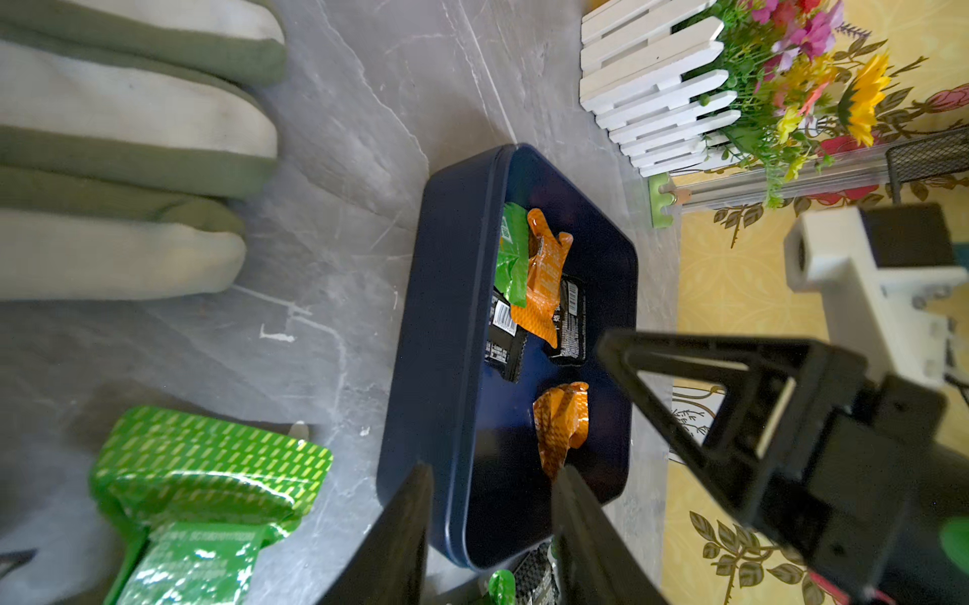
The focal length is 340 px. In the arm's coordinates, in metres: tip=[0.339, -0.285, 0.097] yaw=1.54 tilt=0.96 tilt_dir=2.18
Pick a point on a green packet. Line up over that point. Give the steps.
Green packet: pixel (513, 244)
Spot straight below the gripper: (337, 418)
Gap right in the picture ~ 0.103 m
Gap up in the picture ~ 0.085 m
Picture right, in the arm's axes = (cos(yaw), sin(yaw)) = (cos(1.54), sin(1.54)) = (0.031, 1.000)
Picture up, in the arm's axes = (-sin(yaw), cos(yaw)) = (-1.000, 0.031)
Move = gap right * picture right + gap up * picture up = 0.103 * (0.031, 1.000) + 0.085 * (-1.000, 0.031) = (-0.082, 0.106) m
Target = tip + move = (0.339, -0.285) + (-0.082, 0.106) = (0.257, -0.179) m
Distance to move = sqrt((-0.082)**2 + 0.106**2) = 0.134 m
Lined up to begin with (within 0.02 m)? 0.134 >= 0.02, so no
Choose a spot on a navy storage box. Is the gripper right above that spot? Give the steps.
Navy storage box: pixel (459, 414)
Spot straight below the gripper: (337, 418)
Gap right in the picture ~ 0.028 m
Gap up in the picture ~ 0.005 m
Picture right, in the arm's axes = (cos(yaw), sin(yaw)) = (cos(1.54), sin(1.54)) = (0.031, 1.000)
Picture up, in the arm's axes = (-sin(yaw), cos(yaw)) = (-1.000, 0.031)
Move = gap right * picture right + gap up * picture up = 0.028 * (0.031, 1.000) + 0.005 * (-1.000, 0.031) = (-0.004, 0.028) m
Target = tip + move = (0.339, -0.285) + (-0.004, 0.028) = (0.335, -0.257) m
Distance to move = sqrt((-0.004)**2 + 0.028**2) = 0.028 m
Lined up (within 0.02 m)? 0.028 >= 0.02, so no
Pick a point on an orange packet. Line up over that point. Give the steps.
Orange packet: pixel (546, 263)
Spot straight below the gripper: (337, 418)
Gap right in the picture ~ 0.149 m
Gap up in the picture ~ 0.079 m
Picture right, in the arm's axes = (cos(yaw), sin(yaw)) = (cos(1.54), sin(1.54)) = (0.031, 1.000)
Picture up, in the arm's axes = (-sin(yaw), cos(yaw)) = (-1.000, 0.031)
Move = gap right * picture right + gap up * picture up = 0.149 * (0.031, 1.000) + 0.079 * (-1.000, 0.031) = (-0.074, 0.151) m
Target = tip + move = (0.339, -0.285) + (-0.074, 0.151) = (0.265, -0.134) m
Distance to move = sqrt((-0.074)**2 + 0.151**2) = 0.168 m
Lined up to begin with (within 0.02 m)? 0.168 >= 0.02, so no
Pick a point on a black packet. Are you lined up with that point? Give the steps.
Black packet: pixel (567, 354)
Spot straight below the gripper: (337, 418)
Gap right in the picture ~ 0.181 m
Gap up in the picture ~ 0.012 m
Picture right, in the arm's axes = (cos(yaw), sin(yaw)) = (cos(1.54), sin(1.54)) = (0.031, 1.000)
Picture up, in the arm's axes = (-sin(yaw), cos(yaw)) = (-1.000, 0.031)
Move = gap right * picture right + gap up * picture up = 0.181 * (0.031, 1.000) + 0.012 * (-1.000, 0.031) = (-0.006, 0.181) m
Target = tip + move = (0.339, -0.285) + (-0.006, 0.181) = (0.333, -0.104) m
Distance to move = sqrt((-0.006)**2 + 0.181**2) = 0.181 m
Lined up (within 0.02 m)? 0.181 >= 0.02, so no
